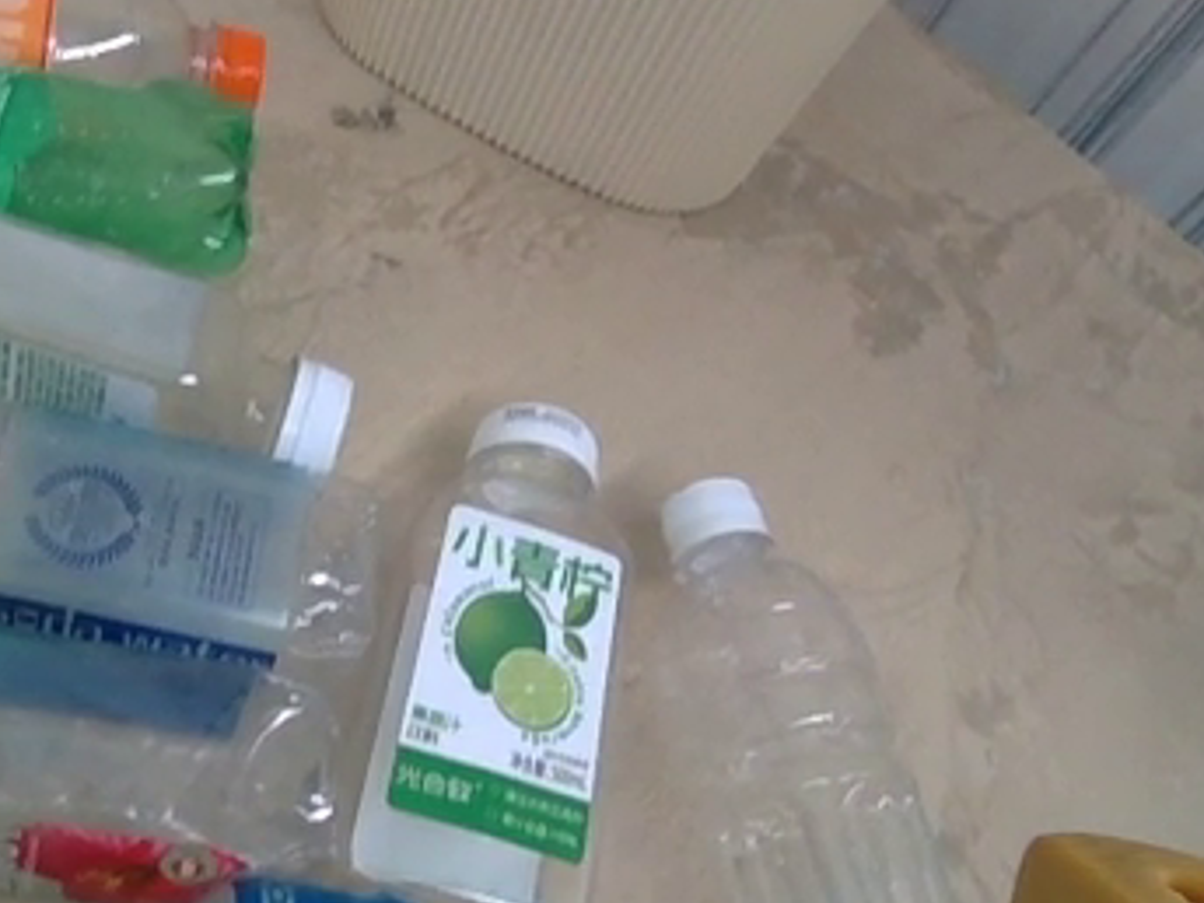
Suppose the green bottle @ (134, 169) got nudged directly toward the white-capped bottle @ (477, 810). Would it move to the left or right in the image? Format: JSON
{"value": "right"}
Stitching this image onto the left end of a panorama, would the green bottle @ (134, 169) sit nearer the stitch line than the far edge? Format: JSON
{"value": "no"}
